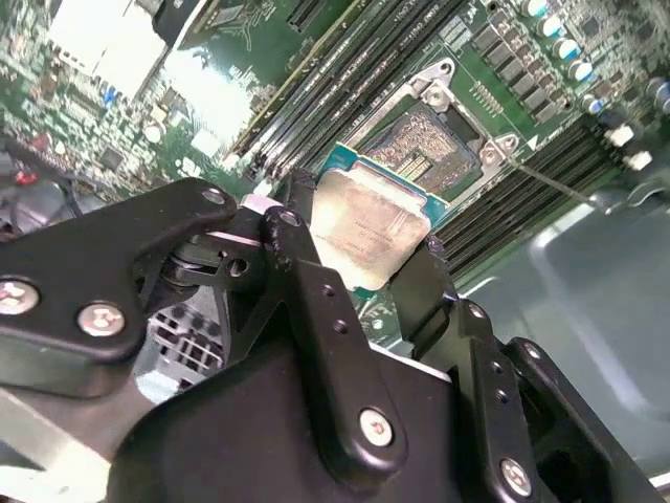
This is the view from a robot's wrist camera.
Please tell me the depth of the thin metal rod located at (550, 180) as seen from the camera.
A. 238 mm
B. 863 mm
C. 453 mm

A.

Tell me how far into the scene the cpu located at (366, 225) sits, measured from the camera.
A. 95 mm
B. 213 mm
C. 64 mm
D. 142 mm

D.

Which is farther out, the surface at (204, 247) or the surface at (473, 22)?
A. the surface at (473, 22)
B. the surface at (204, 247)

A.

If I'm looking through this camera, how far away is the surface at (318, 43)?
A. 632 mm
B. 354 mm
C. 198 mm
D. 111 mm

C.

